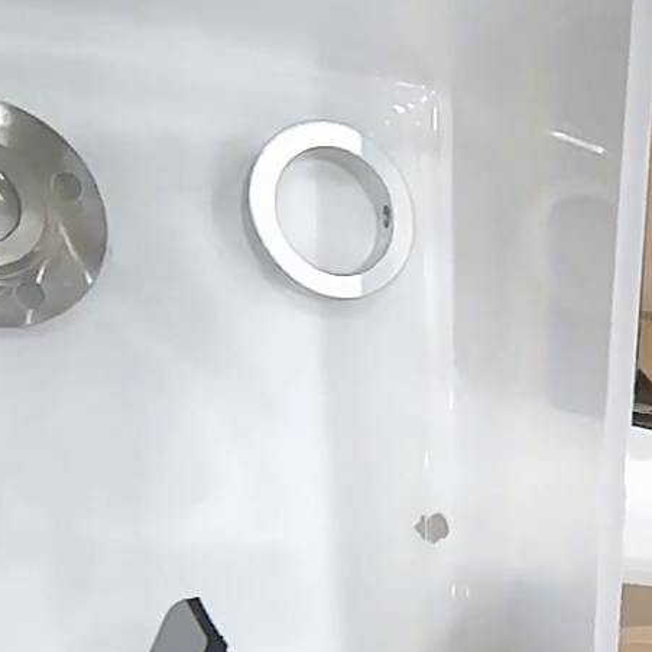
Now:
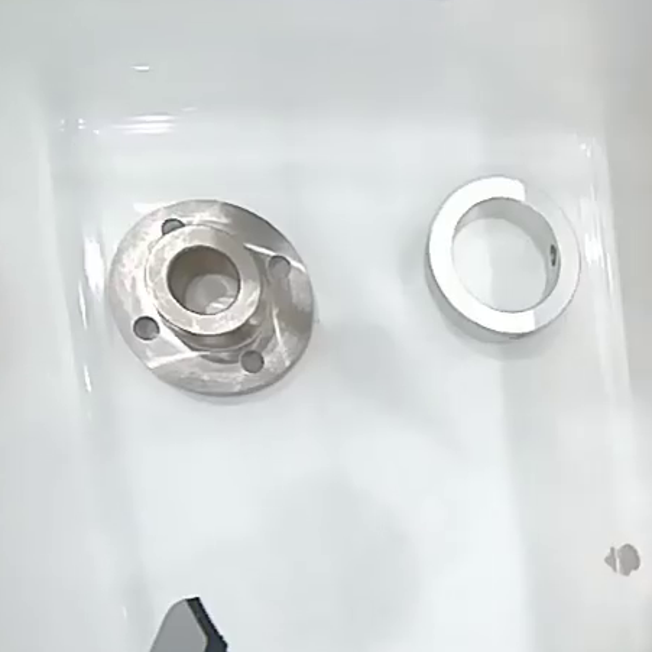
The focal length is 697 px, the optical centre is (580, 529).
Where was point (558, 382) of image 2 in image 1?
[379, 346]
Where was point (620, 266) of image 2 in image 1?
[454, 237]
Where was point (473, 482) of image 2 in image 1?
[281, 441]
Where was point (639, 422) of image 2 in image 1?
[459, 396]
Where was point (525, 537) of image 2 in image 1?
[333, 499]
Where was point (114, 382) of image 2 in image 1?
out of view
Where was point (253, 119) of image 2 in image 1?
[47, 9]
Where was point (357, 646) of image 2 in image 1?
[143, 605]
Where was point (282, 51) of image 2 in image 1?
out of view
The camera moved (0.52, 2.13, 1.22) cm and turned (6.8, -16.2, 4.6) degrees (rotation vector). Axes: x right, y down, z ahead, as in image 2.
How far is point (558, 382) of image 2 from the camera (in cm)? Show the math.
In image 1: (379, 346)
Lens distortion: small
With the camera's turn undone = (379, 346) rotated by (-6.8, 16.2, -4.6) degrees = (574, 446)
Shift in y = 446 - 382 = 64 px
Pixels from centre = 446 - 529 = -83 px
Depth = (focal length · move down - pixels from centre · move ahead) / shift = (697 · 2.13 - (-83) · 1.22) / 64 = (1484.61 - (-101.26)) / 64 = 1585.87 / 64 = 24.8 cm
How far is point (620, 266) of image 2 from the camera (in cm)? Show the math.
In image 1: (454, 237)
Lens distortion: small
With the camera's turn undone = (454, 237) rotated by (-6.8, 16.2, -4.6) degrees = (635, 336)
Shift in y = 336 - 266 = 70 px
Pixels from centre = 336 - 529 = -193 px
Depth = (focal length · move down - pixels from centre · move ahead) / shift = (697 · 2.13 - (-193) · 1.22) / 70 = (1484.61 - (-235.46)) / 70 = 1720.07 / 70 = 24.6 cm
